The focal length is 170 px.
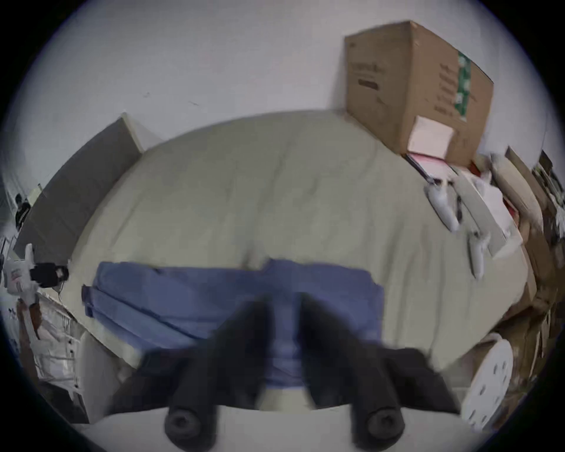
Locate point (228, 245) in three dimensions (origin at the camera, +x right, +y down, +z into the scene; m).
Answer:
(-0.100, 0.035, 0.299)

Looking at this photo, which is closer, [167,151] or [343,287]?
[343,287]

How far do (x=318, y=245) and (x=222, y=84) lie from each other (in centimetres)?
104.1

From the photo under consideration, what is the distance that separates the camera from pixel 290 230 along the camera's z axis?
0.307 m

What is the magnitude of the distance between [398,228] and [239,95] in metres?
1.036

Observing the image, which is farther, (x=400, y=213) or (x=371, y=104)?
(x=371, y=104)

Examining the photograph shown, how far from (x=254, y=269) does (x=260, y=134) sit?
0.578m

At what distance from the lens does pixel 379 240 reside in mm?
274

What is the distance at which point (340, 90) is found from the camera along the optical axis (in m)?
0.751

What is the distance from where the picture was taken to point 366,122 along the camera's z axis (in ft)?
2.069

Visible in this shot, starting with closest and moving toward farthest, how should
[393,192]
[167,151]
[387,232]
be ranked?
[387,232] < [393,192] < [167,151]

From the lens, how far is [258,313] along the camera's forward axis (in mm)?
81

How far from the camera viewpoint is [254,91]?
29.90 inches

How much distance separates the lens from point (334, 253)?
0.269 meters

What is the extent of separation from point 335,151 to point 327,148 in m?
0.032

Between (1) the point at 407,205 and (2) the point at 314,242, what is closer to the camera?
(2) the point at 314,242

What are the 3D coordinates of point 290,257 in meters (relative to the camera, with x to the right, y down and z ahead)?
(0.012, 0.052, 0.273)

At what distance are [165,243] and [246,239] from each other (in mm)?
199

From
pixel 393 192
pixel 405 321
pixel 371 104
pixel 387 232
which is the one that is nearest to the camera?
pixel 405 321

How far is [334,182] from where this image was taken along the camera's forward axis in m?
0.380

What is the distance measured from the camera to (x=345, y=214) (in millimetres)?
318

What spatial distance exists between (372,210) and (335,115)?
2.367 ft

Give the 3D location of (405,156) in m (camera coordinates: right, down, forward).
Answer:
(0.437, -0.247, 0.455)
